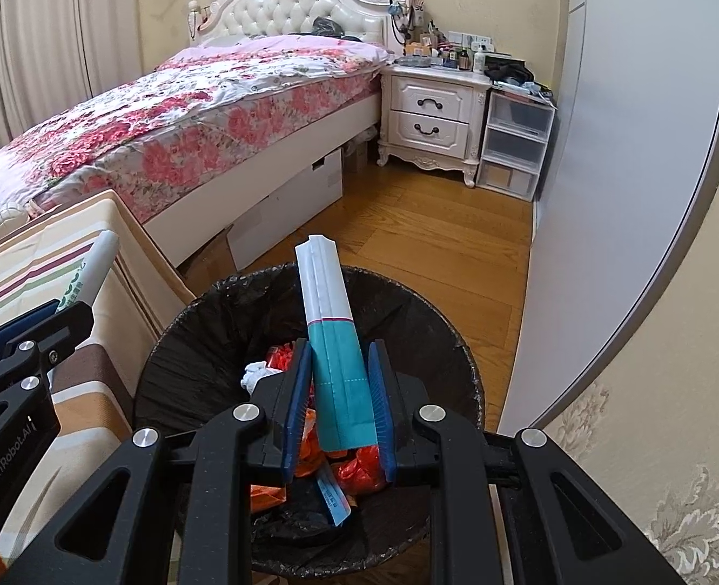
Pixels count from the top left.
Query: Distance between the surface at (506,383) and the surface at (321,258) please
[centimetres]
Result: 86.0 cm
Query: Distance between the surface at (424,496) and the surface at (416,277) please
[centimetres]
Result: 96.7 cm
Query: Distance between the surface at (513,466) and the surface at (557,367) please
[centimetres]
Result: 53.5 cm
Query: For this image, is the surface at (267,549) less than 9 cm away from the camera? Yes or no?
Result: no
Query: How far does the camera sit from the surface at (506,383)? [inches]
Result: 33.1 in
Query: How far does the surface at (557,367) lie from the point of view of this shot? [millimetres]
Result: 493 mm
